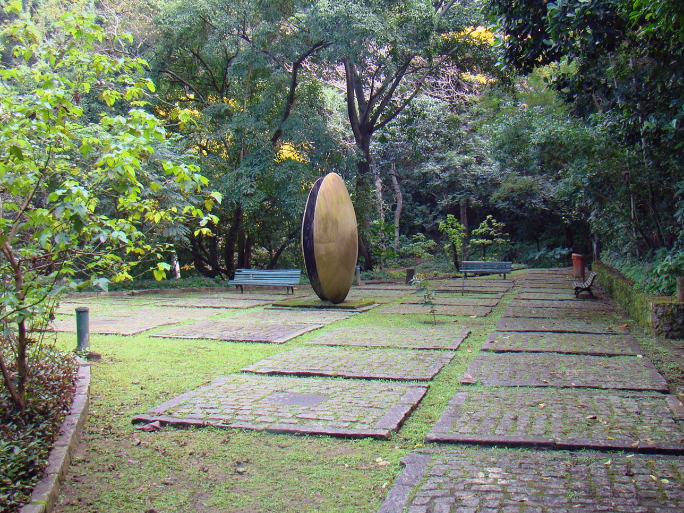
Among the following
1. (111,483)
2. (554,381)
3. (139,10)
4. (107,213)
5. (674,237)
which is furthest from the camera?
(139,10)

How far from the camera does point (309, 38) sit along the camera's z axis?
48.3ft

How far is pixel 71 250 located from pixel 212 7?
486 inches

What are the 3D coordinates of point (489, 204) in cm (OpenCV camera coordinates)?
(686, -241, 2778)

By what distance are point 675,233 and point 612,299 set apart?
2.85 meters

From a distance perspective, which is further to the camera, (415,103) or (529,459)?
(415,103)

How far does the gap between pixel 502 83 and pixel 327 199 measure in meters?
8.35

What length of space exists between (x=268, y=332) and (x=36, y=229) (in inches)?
205

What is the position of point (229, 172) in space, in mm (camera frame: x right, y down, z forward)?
(-3057, -2289, 16499)

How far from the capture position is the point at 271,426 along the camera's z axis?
4684mm

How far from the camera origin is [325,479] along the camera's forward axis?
3.76 meters

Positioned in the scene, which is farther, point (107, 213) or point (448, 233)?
point (448, 233)

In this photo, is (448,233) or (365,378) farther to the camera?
(448,233)

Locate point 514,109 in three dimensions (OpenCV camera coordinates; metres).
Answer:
(6.06, -5.17, 20.90)

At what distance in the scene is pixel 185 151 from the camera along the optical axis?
16161 mm

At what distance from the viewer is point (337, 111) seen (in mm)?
22128

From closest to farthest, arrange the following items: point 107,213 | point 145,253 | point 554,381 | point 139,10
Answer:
point 145,253 < point 554,381 < point 107,213 < point 139,10

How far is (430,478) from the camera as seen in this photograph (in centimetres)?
370

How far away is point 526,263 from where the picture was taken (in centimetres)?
2749

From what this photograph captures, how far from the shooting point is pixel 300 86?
17243mm

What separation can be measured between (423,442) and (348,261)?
7.92 m

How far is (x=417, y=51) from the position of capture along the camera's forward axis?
15.4 meters

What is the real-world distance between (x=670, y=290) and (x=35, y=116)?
8630 millimetres
